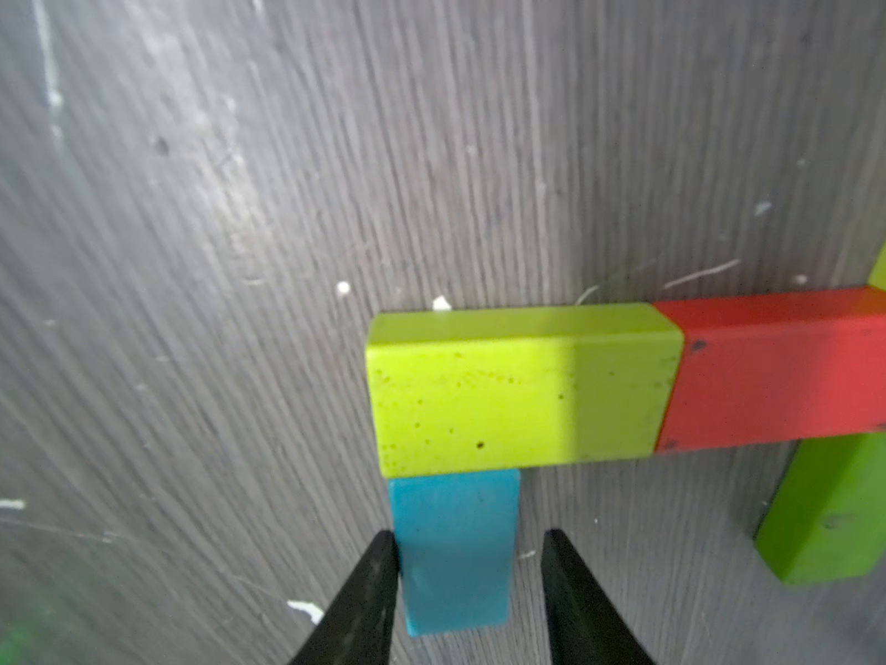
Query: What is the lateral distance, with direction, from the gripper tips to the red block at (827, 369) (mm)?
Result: Right by 71 mm.
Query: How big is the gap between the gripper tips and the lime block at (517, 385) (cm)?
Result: 5.0 cm.
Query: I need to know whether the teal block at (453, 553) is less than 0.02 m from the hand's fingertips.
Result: Yes.
